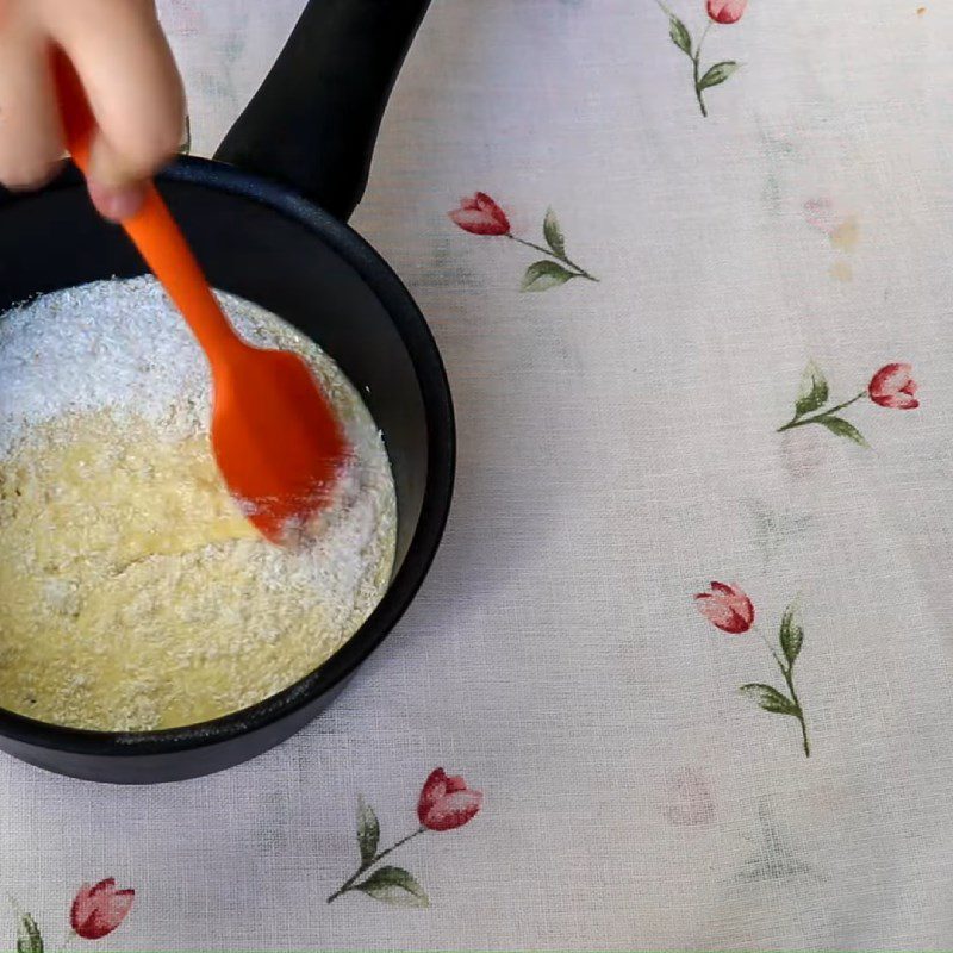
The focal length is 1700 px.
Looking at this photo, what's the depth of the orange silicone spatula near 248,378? about 46.3 centimetres
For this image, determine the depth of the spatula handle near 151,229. about 40.2 centimetres
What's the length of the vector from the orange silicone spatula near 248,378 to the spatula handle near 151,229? about 7.0 centimetres
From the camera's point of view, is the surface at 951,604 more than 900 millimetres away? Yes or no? no
